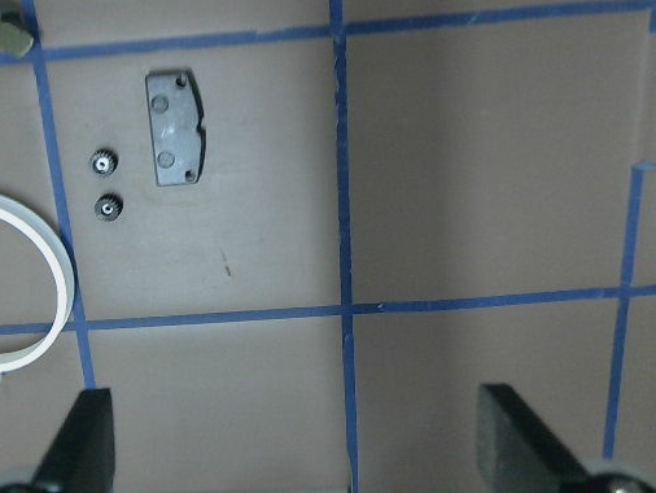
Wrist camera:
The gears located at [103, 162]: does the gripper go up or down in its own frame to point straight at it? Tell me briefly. The gripper should go up.
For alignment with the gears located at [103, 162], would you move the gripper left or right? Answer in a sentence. Aligning the TCP with the gears located at [103, 162] requires a shift to the left.
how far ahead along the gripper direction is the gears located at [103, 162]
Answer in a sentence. In the pointing direction, the distance still to close between the jaws and the gears located at [103, 162] is 32.5 centimeters.
